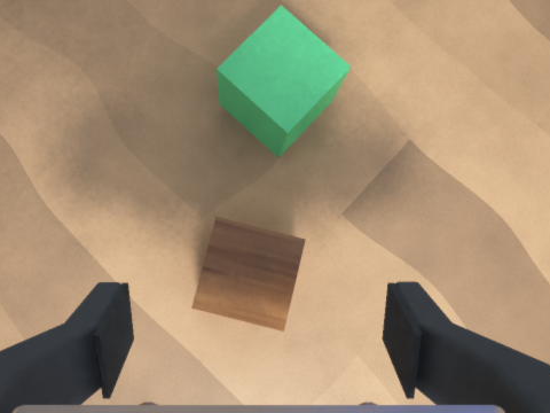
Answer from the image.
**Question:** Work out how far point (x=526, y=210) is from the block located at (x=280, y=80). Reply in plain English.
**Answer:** They're about 0.122 m apart.

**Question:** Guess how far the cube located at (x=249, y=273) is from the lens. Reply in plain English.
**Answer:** Approximately 0.164 m.

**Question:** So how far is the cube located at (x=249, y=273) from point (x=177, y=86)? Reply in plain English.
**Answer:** About 0.092 m.

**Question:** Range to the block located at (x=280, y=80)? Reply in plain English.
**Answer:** 0.173 m from the camera.

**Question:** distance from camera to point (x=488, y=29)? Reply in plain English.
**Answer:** Estimated at 0.223 m.

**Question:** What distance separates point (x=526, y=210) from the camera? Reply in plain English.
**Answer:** It's roughly 0.211 m from the lens.

